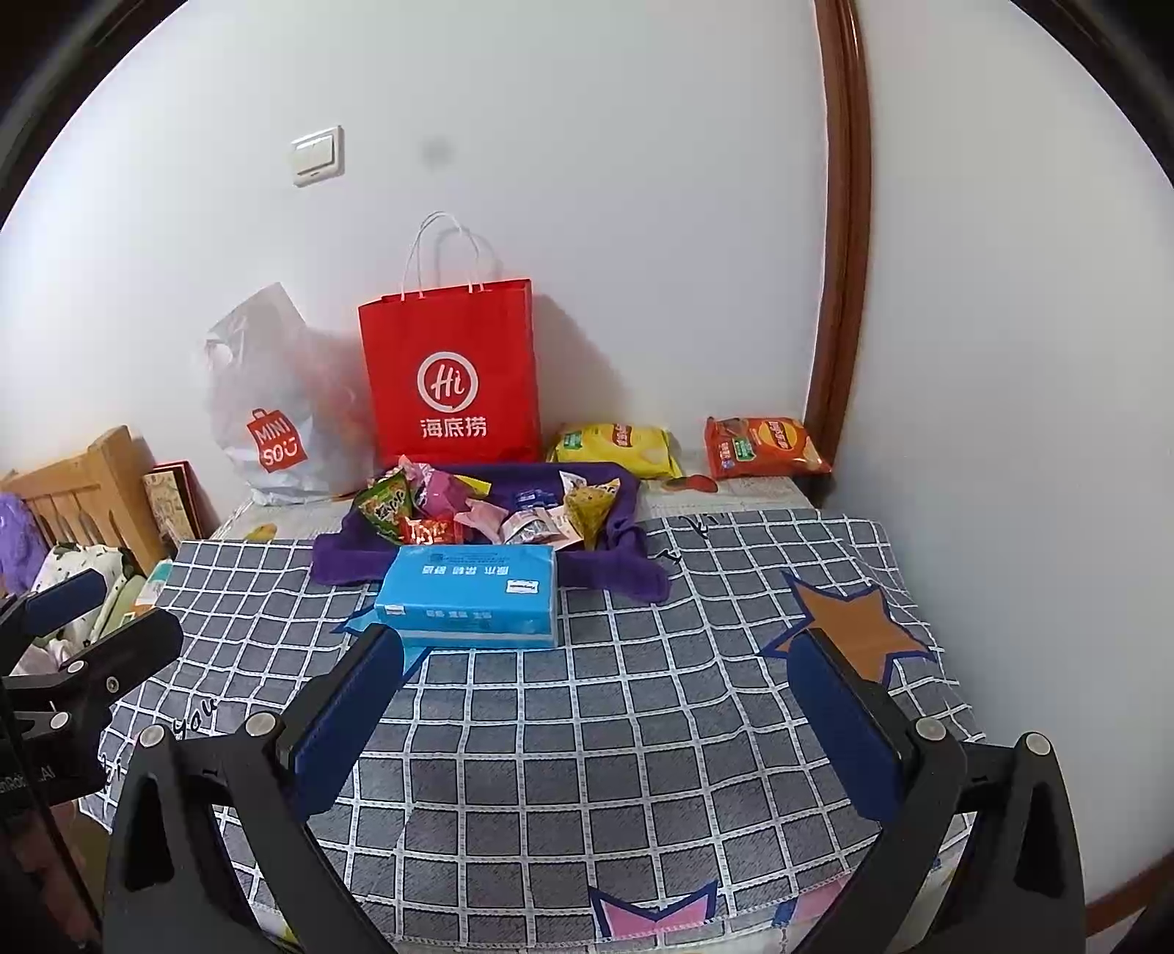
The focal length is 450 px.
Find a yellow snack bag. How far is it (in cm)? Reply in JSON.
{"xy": [637, 448], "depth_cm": 64.5}
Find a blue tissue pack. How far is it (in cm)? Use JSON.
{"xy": [446, 597], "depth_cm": 35.5}
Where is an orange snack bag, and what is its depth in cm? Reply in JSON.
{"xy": [739, 445], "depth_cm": 65.6}
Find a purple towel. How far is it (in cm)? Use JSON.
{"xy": [352, 555], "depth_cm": 42.8}
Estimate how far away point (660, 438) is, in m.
0.67
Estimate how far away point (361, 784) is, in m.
0.25
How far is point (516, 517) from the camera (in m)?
0.51
